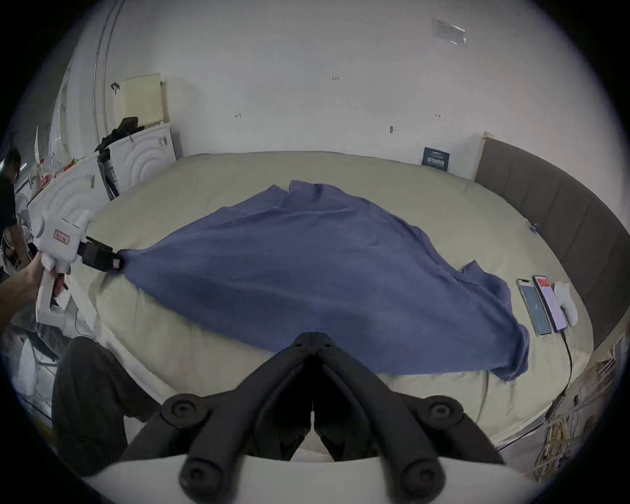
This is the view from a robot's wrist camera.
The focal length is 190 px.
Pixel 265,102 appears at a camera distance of 88.0 cm.
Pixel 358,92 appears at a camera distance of 76.4 cm.
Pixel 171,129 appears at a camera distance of 103.1 cm.
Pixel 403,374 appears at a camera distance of 15.7 cm.
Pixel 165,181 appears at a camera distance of 66.3 cm.
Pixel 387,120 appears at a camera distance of 83.7 cm.
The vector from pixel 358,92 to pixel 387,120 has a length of 23.0 cm.
